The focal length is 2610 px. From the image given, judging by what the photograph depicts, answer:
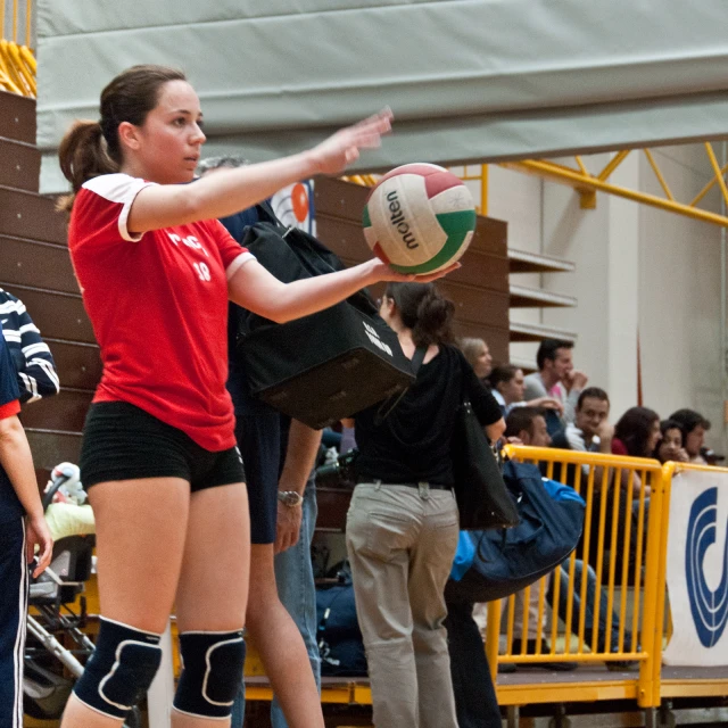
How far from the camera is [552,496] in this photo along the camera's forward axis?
11.9 metres

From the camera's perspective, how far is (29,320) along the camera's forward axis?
8609 millimetres

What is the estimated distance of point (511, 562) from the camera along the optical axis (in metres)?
11.1

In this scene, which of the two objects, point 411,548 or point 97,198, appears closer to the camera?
point 97,198

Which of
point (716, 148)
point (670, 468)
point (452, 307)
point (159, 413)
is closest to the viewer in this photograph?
point (159, 413)

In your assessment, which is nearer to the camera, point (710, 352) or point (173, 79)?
point (173, 79)

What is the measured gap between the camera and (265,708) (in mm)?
12562

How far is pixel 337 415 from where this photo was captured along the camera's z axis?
7379 mm

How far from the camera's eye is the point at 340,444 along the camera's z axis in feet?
51.3

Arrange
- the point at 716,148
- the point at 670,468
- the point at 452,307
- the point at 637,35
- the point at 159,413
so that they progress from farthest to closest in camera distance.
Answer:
the point at 716,148
the point at 670,468
the point at 452,307
the point at 637,35
the point at 159,413

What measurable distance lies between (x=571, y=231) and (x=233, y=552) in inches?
999

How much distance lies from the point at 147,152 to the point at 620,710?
824cm

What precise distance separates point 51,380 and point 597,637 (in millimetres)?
5460

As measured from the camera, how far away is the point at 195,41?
9.61 metres

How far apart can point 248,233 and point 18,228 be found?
793 centimetres

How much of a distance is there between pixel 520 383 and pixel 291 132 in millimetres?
8730

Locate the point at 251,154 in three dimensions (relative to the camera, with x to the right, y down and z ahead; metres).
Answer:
(-0.41, -0.77, 9.59)

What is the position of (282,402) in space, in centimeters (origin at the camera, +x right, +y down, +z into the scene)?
(-23, 11, 730)

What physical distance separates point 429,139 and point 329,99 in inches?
15.7

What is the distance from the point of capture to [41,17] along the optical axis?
1001 cm

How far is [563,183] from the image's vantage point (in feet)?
97.5

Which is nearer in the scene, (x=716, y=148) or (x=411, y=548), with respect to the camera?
(x=411, y=548)

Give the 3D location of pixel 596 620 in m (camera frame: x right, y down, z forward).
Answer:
(1.17, 1.29, 13.08)
